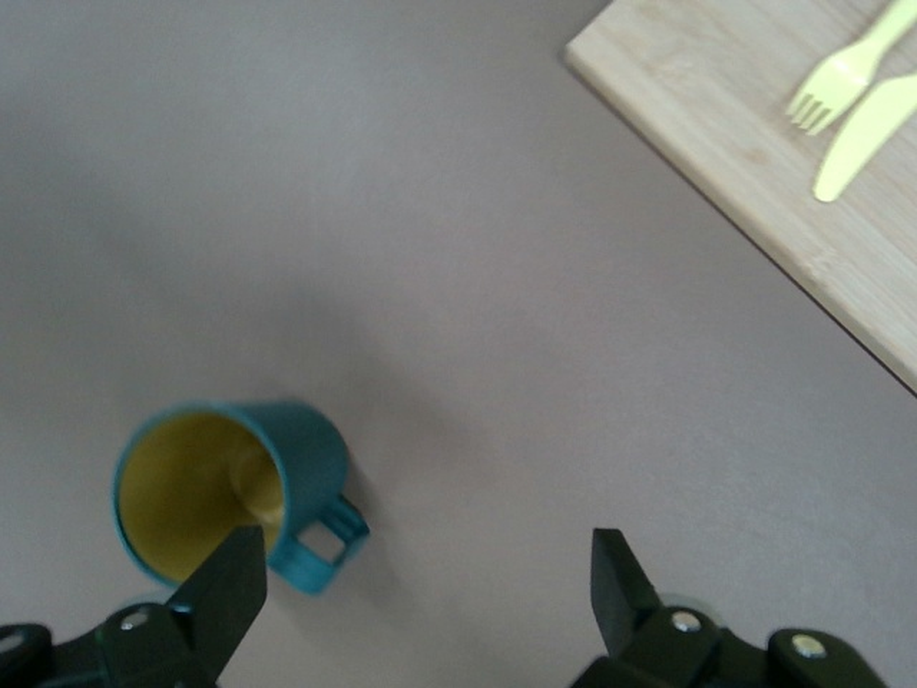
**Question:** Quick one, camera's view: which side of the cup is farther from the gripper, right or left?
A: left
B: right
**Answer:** A

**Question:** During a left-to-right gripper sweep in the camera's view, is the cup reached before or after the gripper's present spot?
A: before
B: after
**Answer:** A

